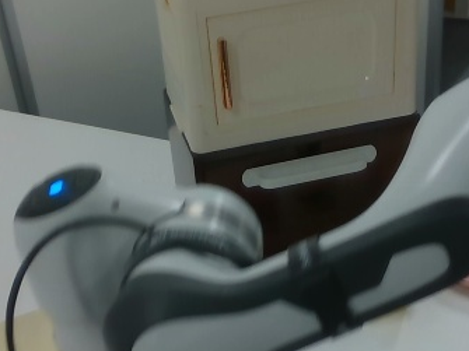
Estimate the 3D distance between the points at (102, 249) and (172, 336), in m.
0.113
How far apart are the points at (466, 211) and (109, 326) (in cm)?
23.2
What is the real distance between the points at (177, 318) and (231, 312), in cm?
3.3
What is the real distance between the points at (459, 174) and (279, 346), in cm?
15.2
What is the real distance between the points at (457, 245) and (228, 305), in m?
0.141
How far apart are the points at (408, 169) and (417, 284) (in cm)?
7.0
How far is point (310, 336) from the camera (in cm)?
53.0
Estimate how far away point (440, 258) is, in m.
0.509
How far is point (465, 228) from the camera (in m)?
0.503
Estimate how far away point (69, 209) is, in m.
0.585
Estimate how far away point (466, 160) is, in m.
0.511
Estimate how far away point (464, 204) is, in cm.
50.1
